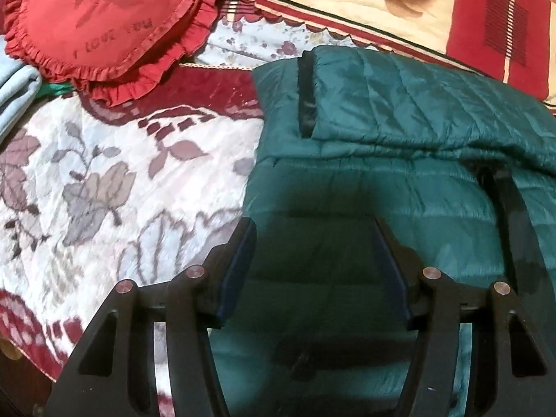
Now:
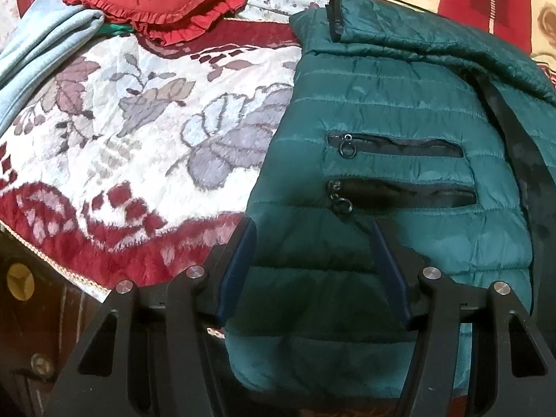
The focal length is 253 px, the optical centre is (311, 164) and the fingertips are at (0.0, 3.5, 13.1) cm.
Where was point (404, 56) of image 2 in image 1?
[405, 156]
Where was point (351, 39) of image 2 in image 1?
[327, 138]
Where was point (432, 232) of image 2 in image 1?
out of view
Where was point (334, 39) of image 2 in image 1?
[304, 133]
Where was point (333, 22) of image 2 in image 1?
[303, 103]
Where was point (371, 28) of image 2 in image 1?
[357, 121]
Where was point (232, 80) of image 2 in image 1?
[173, 183]
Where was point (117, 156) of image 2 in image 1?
[64, 279]
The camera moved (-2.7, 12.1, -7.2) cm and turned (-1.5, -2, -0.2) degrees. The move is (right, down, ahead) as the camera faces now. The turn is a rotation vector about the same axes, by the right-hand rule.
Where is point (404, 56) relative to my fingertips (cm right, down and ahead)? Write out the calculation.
Same point in image 1: (405, 156)
Lens distortion: too large to triangulate
Depth ≈ 27.3 cm
Right of the camera ≈ 11.3 cm
Down from the camera ≈ -13.1 cm
Offset = (right, down, depth) - fingertips = (11.3, -13.1, 27.3) - (0.0, 3.5, 13.1) = (11.3, -16.6, 14.2) cm
If I closed now, would that point be between the fingertips? no
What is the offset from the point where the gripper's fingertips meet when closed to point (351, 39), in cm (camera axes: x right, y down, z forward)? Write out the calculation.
Same point in image 1: (327, 138)
Lens distortion: too large to triangulate
Depth ≈ 26.9 cm
Right of the camera ≈ 4.6 cm
Down from the camera ≈ -14.7 cm
Offset = (right, down, depth) - fingertips = (4.6, -14.7, 26.9) - (0.0, 3.5, 13.1) = (4.6, -18.2, 13.8) cm
If I closed now, would that point be between the fingertips? no
